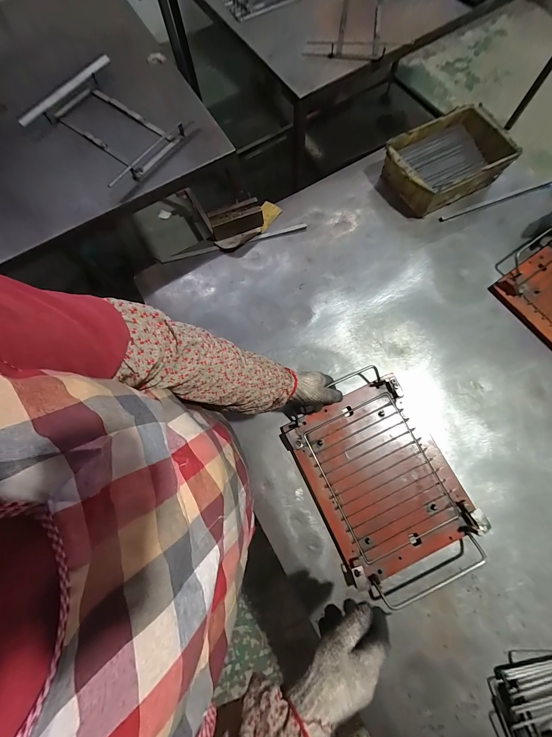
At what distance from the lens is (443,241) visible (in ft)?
2.142

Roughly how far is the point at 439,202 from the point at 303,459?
2.131 feet

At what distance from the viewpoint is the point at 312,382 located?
0.478m

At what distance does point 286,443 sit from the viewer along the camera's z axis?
557mm

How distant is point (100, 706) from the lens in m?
0.139

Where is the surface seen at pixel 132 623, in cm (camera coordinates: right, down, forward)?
(-8.2, 14.6, 16.0)

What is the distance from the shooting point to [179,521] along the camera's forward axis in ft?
0.706

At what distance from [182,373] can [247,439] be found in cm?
26.4

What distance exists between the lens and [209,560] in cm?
22.7

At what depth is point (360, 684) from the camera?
11.89 inches

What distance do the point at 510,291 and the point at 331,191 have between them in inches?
18.41

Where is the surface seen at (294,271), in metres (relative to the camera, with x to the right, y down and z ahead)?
(0.044, -0.224, 0.649)

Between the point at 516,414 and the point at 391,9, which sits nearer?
the point at 516,414

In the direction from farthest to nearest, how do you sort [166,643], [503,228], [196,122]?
[503,228], [196,122], [166,643]

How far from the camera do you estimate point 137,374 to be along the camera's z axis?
0.277 metres

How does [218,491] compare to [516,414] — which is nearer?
[218,491]

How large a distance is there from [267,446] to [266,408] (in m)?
0.126

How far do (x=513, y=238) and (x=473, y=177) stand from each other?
6.71 inches

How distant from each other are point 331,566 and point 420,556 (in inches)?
6.10

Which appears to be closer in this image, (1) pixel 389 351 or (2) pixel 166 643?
(2) pixel 166 643

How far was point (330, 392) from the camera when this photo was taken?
505 millimetres

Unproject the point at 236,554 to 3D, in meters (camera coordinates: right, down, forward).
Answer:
(-0.041, 0.192, 0.289)

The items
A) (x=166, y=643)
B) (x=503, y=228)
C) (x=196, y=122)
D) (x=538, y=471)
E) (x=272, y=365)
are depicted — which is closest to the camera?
(x=166, y=643)
